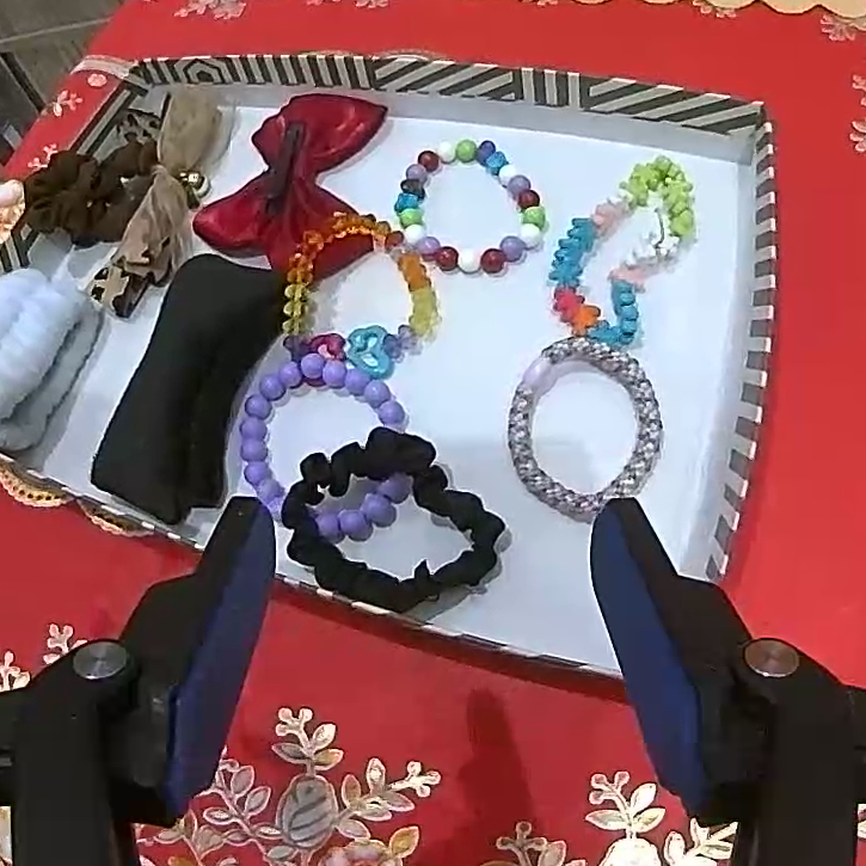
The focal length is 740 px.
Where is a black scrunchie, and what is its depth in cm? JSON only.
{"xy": [391, 454], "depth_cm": 24.3}
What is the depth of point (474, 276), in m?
0.30
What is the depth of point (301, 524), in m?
0.24
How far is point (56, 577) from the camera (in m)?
0.26
